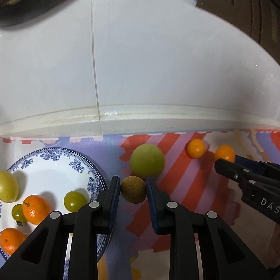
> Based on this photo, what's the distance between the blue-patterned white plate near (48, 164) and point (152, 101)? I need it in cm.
about 20.6 centimeters
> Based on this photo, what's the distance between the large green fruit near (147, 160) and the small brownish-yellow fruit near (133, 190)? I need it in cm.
about 5.3 centimeters
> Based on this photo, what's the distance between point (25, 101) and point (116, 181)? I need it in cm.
about 21.9 centimeters
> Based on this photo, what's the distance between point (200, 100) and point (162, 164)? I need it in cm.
about 15.1 centimeters
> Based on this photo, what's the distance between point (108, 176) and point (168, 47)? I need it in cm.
about 21.0 centimeters
